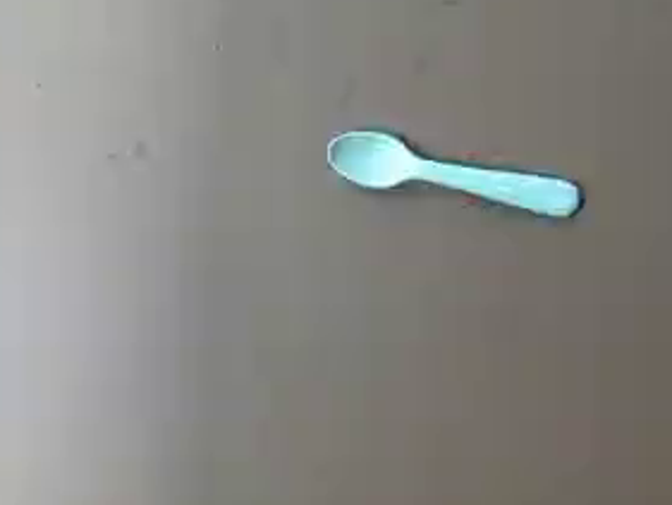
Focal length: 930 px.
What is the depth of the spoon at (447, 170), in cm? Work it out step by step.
Physical size ~ 15.9 cm
Edges: (327, 152), (580, 192)
Apparent size = sqrt((580 - 327)**2 + (192 - 152)**2) = 256 px
Distance from the camera = focal length * physical size / apparent size = 930 * 15.9 / 256 = 57.8 cm
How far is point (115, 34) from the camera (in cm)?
57.2
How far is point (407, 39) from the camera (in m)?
0.566
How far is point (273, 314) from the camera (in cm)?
59.9
